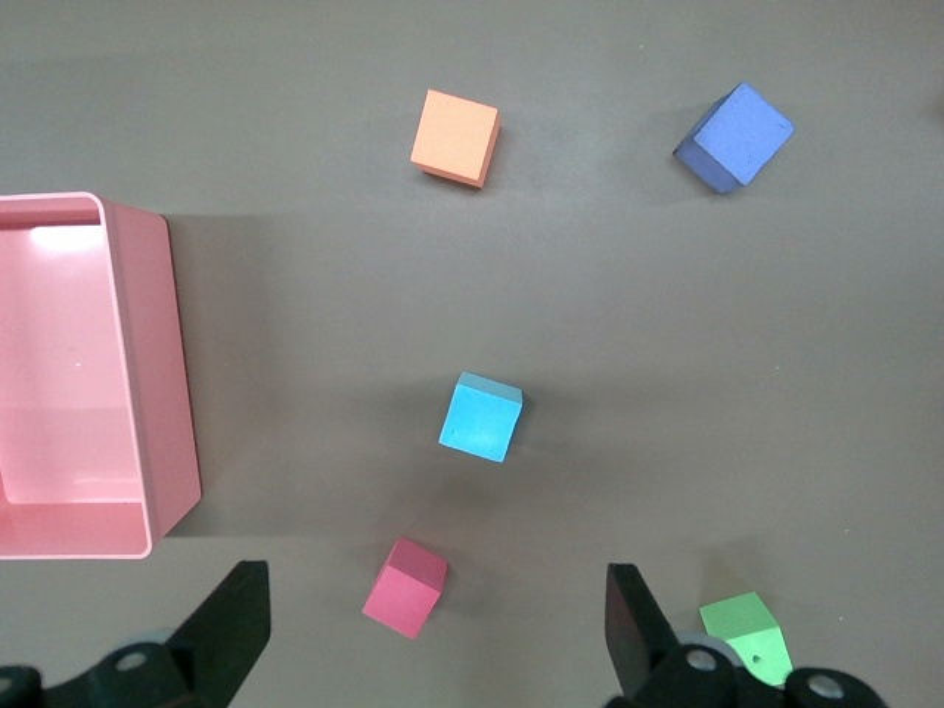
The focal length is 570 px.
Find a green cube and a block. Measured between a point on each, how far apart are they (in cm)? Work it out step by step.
Green cube: at (739, 620), depth ≈ 55.8 cm
Block: at (742, 132), depth ≈ 46.0 cm
Offset across the image ≈ 44.3 cm
Depth offset = 55.8 - 46.0 = 9.8 cm
Distance = sqrt(offset across the image^2 + depth offset^2) = sqrt(44.3^2 + 9.8^2) = 45.4 cm
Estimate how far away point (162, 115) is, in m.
0.55
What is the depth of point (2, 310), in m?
0.57
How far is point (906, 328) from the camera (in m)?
0.54
